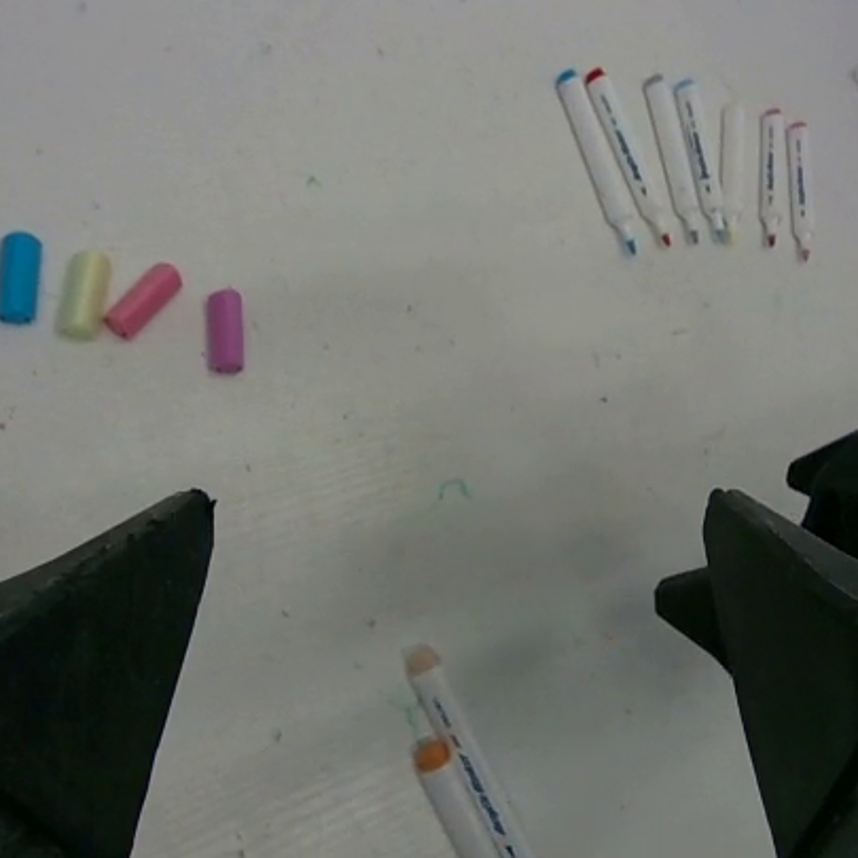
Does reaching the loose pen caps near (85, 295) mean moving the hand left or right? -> left
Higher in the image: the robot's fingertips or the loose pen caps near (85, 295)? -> the loose pen caps near (85, 295)
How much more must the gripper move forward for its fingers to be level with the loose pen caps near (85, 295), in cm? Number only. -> 13.3
